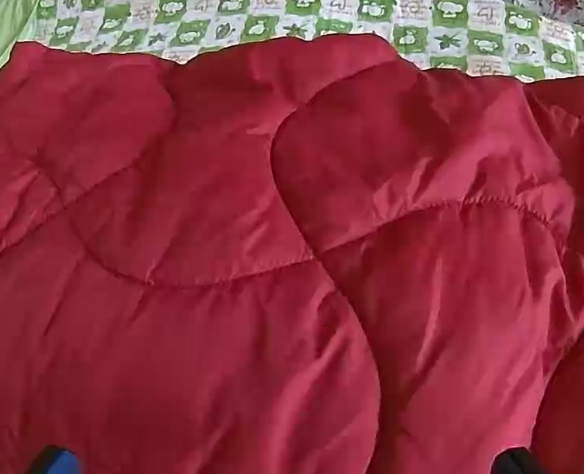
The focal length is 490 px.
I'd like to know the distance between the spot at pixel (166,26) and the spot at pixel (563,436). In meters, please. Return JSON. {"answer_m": 0.57}
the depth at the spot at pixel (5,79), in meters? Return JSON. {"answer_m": 0.33}
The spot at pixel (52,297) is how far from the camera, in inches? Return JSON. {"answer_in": 8}
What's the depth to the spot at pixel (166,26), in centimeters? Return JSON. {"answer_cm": 55}
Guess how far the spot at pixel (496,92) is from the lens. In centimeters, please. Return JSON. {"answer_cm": 26}
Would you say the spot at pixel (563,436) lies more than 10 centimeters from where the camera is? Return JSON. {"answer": true}
